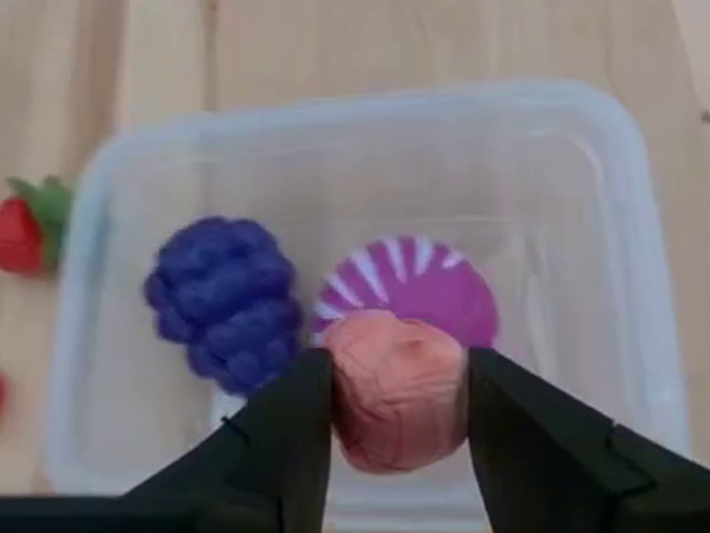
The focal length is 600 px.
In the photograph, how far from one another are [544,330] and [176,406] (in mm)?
135

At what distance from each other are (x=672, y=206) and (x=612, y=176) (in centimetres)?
5.7

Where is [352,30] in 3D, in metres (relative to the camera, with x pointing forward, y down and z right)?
(0.256, -0.101, -0.001)

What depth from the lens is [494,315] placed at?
17.7cm

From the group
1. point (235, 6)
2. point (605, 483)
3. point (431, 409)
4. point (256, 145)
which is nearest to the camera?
point (605, 483)

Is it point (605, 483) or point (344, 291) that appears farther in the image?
point (344, 291)

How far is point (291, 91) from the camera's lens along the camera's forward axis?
25.2 cm

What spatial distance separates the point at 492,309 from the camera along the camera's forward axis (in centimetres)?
17.6

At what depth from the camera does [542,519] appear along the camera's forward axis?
0.07 m

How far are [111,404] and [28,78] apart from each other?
0.17m

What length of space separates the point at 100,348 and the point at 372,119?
14.2cm

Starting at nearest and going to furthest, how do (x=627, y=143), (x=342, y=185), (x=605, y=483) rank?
(x=605, y=483) → (x=627, y=143) → (x=342, y=185)

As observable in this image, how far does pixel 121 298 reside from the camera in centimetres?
23.9

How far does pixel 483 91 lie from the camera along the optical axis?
0.18m

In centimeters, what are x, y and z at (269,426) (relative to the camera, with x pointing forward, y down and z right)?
(7.3, 2.0, -1.1)

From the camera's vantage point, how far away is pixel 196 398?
8.63 inches

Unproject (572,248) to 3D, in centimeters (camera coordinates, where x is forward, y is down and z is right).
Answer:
(21.2, -0.6, 7.6)

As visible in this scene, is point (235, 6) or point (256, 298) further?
point (235, 6)

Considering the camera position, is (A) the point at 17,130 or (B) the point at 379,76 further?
(A) the point at 17,130

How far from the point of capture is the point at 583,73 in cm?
23.1

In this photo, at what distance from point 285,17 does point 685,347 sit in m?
0.21

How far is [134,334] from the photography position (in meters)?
0.23

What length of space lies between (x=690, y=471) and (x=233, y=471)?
48 mm
